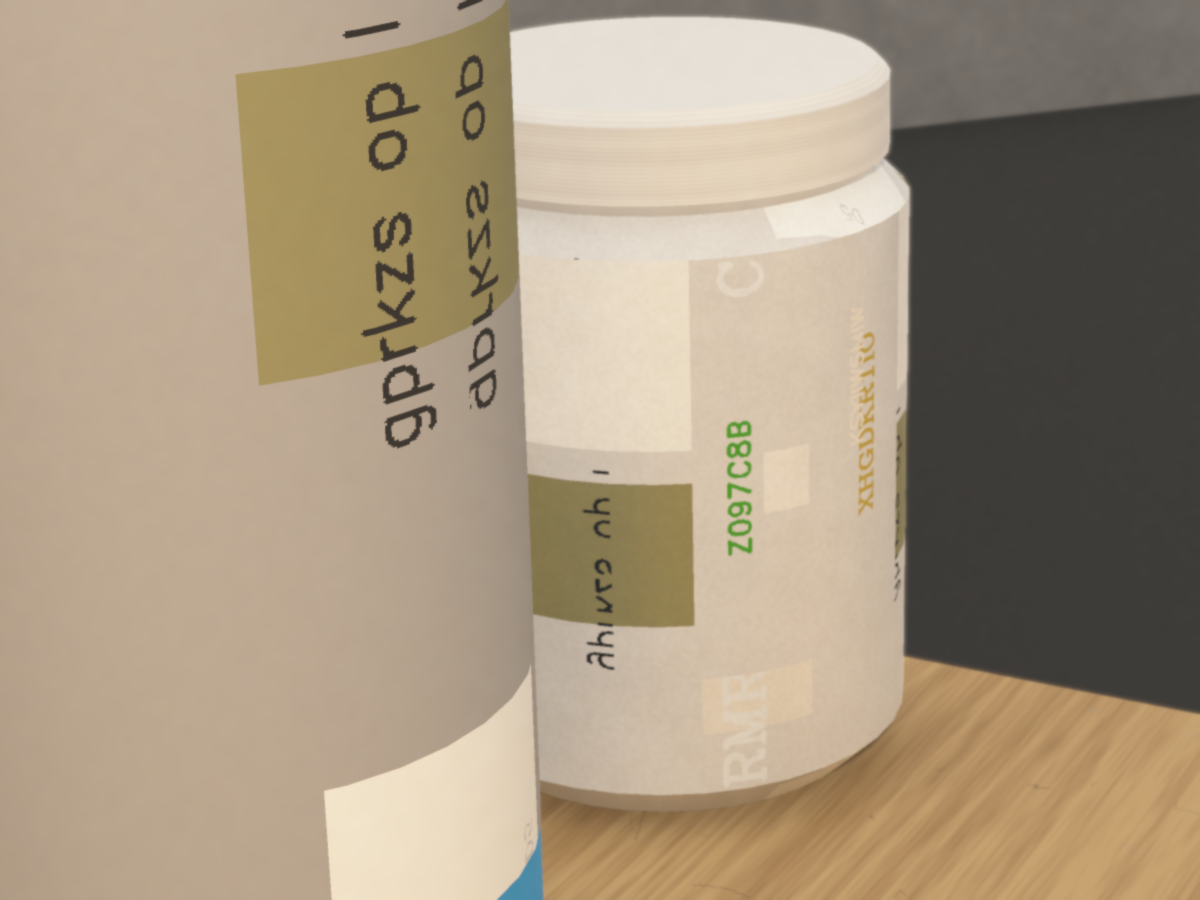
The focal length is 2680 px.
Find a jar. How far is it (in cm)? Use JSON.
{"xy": [710, 404], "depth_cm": 37.7}
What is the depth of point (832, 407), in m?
0.385
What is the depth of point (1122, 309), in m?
3.191
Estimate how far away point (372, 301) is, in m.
0.266
